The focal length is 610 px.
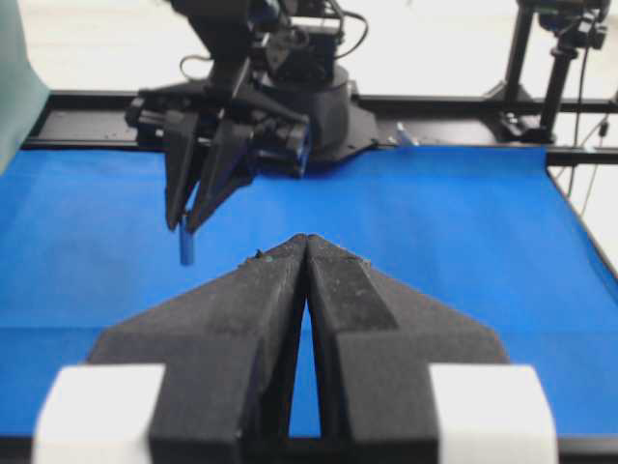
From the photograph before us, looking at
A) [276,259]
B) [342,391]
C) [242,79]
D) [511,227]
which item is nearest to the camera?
[342,391]

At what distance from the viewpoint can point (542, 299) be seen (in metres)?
0.581

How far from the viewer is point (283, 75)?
0.731m

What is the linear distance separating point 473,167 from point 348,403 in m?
0.766

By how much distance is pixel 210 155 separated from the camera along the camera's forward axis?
1.341ft

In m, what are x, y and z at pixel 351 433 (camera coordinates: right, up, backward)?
(0.004, -0.017, -0.051)

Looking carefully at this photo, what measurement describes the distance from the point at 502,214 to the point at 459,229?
67 mm

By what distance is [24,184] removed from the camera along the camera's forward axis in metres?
0.718

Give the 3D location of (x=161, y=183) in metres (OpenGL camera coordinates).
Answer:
(-0.162, 0.053, -0.730)

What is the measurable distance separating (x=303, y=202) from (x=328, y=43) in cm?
18.3

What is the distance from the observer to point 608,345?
1.753ft

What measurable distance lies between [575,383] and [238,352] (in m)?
0.509

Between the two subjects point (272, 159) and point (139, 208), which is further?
point (139, 208)

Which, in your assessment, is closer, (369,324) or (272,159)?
(369,324)

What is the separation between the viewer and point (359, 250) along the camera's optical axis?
0.630 m

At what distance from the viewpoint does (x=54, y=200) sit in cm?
69.4

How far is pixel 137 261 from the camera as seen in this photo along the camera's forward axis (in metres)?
0.607

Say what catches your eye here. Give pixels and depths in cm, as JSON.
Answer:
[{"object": "shaft", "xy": [186, 247], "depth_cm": 43.7}]
